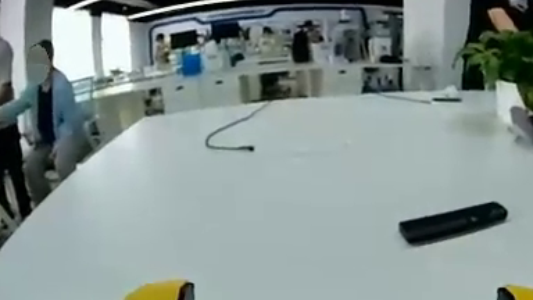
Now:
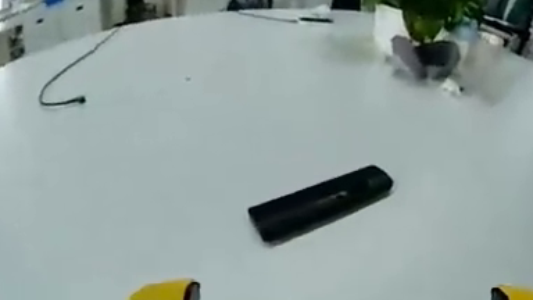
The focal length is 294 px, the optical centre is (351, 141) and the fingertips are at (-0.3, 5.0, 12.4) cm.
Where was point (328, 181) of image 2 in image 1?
[461, 210]
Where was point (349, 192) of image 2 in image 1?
[475, 218]
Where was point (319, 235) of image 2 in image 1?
[450, 246]
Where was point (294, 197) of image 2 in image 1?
[435, 218]
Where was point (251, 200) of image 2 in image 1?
[401, 217]
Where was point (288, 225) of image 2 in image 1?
[428, 235]
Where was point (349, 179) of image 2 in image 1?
[476, 210]
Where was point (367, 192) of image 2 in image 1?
[488, 219]
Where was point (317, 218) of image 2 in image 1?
[450, 233]
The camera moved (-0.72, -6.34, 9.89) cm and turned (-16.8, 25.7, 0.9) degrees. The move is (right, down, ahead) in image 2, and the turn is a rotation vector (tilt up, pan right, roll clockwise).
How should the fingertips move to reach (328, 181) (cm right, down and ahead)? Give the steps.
Match in image 1: (461, 210)
Lens distortion: too large to triangulate
Estimated depth ~ 29.5 cm
Right of the camera = (x - centre x) * depth / focal length = (328 - 351) * 29.5 / 294 = -2.3 cm
Down from the camera = (y - centre y) * depth / focal length = (181 - 141) * 29.5 / 294 = 4.0 cm
From the fingertips = (right, down, depth) - fingertips = (-2.3, 4.0, 29.5) - (-0.3, 5.0, 12.4) = (-2.0, -1.0, 17.1) cm
Is that point where the fingertips would close? no
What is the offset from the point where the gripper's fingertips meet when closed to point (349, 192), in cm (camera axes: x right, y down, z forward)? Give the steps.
Match in image 1: (475, 218)
Lens distortion: too large to triangulate
Estimated depth ~ 28.8 cm
Right of the camera = (x - centre x) * depth / focal length = (349 - 351) * 28.8 / 294 = -0.2 cm
Down from the camera = (y - centre y) * depth / focal length = (192 - 141) * 28.8 / 294 = 5.0 cm
From the fingertips = (right, down, depth) - fingertips = (-0.2, 5.0, 28.8) - (-0.3, 5.0, 12.4) = (0.1, 0.0, 16.4) cm
Is that point where the fingertips would close? no
